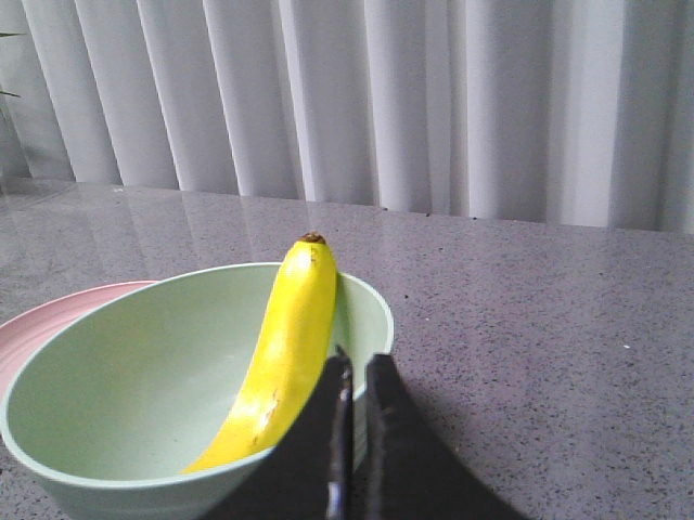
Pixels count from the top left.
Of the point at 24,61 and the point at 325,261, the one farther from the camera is the point at 24,61.
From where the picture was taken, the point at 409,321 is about 468 millimeters away.
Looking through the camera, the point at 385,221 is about 716 millimeters away.
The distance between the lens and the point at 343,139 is 754 millimeters.
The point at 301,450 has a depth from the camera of 78 millimeters.
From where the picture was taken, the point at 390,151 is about 720 millimeters away.
